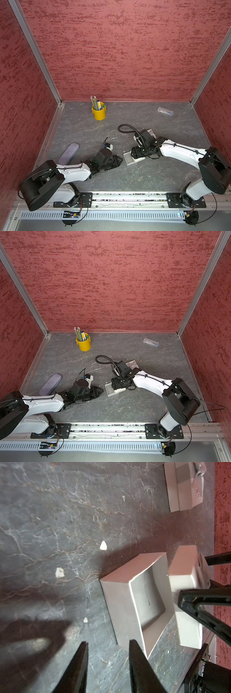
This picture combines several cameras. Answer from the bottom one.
1. Give the fingertip-relative position of the open box at pixel 116,606, gripper frame.
Right 0.6 cm, up 0.4 cm and forward 3.4 cm.
